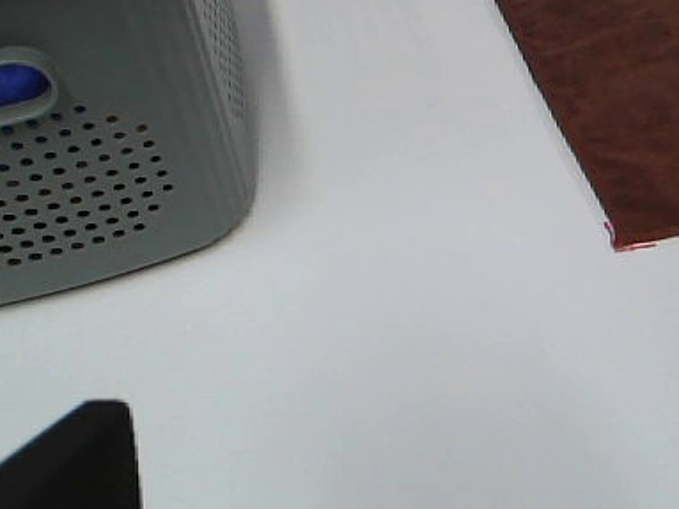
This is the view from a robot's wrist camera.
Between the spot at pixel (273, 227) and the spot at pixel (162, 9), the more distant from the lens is the spot at pixel (273, 227).
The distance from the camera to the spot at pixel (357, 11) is 60.1 cm.
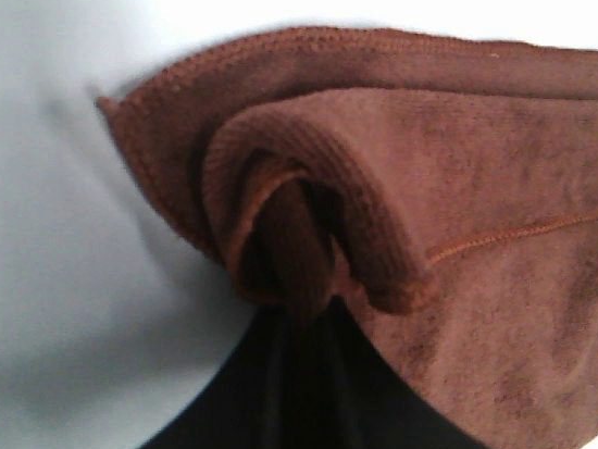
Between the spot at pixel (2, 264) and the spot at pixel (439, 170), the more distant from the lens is the spot at pixel (439, 170).
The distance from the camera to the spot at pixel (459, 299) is 16.0 cm.
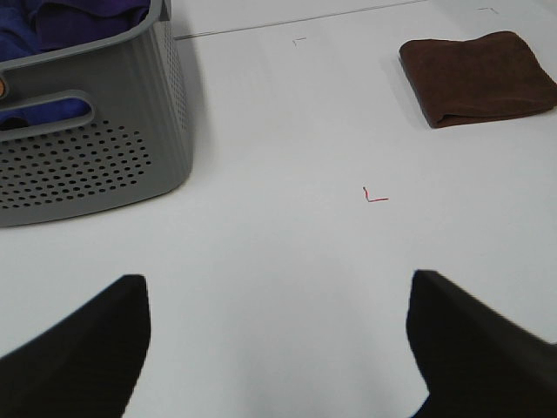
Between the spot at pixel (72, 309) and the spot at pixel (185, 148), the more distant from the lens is the spot at pixel (185, 148).
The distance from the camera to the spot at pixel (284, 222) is 44.0 cm.
